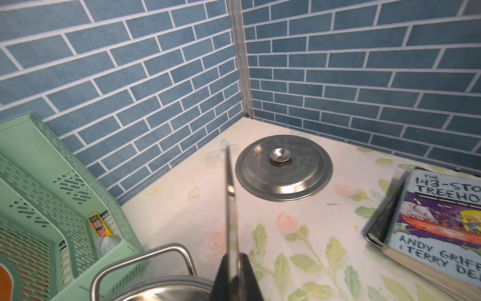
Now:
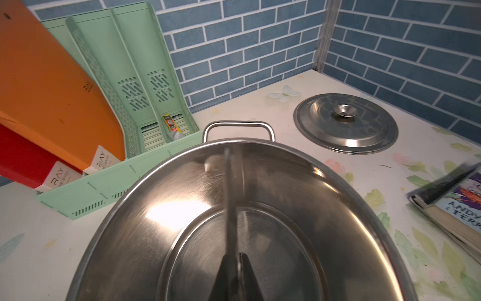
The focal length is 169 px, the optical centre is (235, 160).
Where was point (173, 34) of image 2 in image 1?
[77, 133]
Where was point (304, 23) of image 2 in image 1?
[222, 84]
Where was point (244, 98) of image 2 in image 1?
[184, 165]
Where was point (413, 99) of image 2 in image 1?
[333, 125]
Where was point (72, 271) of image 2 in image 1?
out of view
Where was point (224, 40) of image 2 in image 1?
[144, 119]
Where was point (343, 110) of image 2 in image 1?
[279, 153]
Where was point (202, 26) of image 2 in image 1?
[113, 115]
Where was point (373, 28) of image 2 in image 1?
[279, 77]
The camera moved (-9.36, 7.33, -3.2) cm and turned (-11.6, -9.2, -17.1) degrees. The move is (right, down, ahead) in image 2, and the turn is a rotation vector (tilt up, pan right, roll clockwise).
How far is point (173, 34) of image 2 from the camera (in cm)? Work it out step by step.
In image 1: (77, 133)
Lens distortion: small, but non-square pixels can throw off triangulation
Depth by eye ≈ 44.9 cm
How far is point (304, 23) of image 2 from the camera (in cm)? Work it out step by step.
In image 1: (222, 84)
Lens distortion: small, but non-square pixels can throw off triangulation
Depth by eye ≈ 60.0 cm
